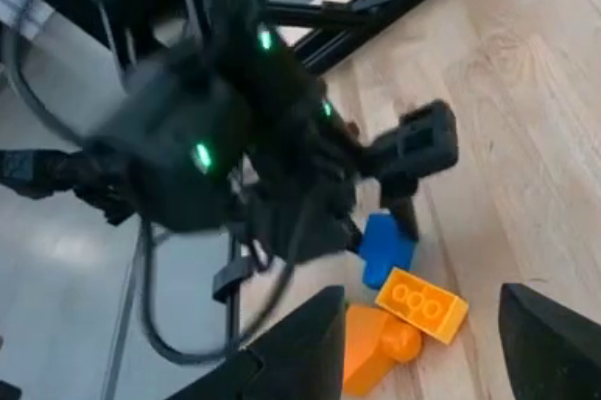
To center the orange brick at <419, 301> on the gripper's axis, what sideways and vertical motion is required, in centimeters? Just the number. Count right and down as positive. [2.4, 12.7]
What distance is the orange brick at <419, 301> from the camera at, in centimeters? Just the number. 36.0
